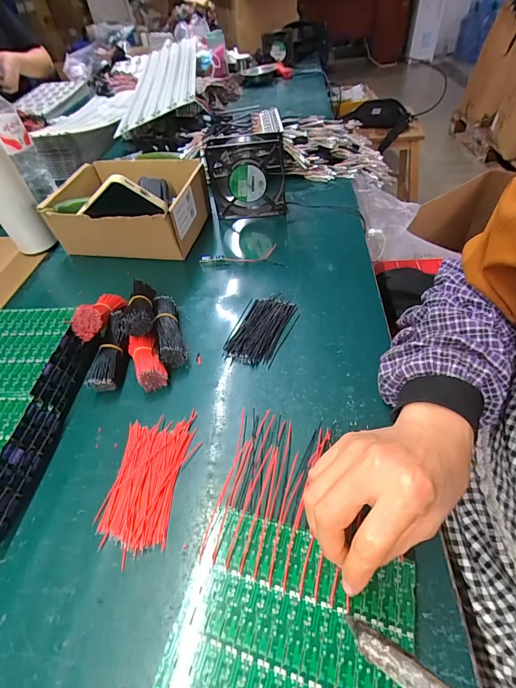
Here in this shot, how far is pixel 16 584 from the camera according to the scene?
273mm

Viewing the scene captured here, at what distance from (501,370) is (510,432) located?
68 millimetres

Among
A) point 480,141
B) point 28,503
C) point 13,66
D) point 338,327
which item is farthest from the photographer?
point 480,141

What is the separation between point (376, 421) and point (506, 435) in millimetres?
114

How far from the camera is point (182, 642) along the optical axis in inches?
9.04

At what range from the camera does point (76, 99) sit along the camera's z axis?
1.290 metres

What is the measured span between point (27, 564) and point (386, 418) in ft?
1.082

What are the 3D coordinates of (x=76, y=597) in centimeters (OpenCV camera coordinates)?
(-13.7, 19.2, 26.3)

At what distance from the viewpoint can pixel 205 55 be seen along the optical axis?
111.0cm

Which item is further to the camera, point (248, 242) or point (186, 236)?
point (248, 242)

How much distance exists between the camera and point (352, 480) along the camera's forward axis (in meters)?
0.220

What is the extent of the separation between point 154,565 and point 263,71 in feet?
4.829

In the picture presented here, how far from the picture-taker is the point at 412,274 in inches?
27.75

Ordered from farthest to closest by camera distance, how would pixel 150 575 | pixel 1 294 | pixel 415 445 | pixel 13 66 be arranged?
1. pixel 13 66
2. pixel 1 294
3. pixel 150 575
4. pixel 415 445

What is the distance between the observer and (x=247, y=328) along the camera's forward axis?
420 mm

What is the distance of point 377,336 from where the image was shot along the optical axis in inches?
15.81

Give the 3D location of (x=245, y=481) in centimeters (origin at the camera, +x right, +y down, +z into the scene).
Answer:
(-1.1, 11.7, 29.7)

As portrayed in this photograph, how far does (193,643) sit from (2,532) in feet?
0.634

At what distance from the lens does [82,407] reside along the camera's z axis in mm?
382

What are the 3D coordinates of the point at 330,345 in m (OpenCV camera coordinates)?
(0.083, 0.002, 0.398)

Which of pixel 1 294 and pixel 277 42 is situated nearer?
pixel 1 294

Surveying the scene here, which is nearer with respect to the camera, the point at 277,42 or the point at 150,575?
the point at 150,575

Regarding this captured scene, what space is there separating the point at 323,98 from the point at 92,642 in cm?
129.0
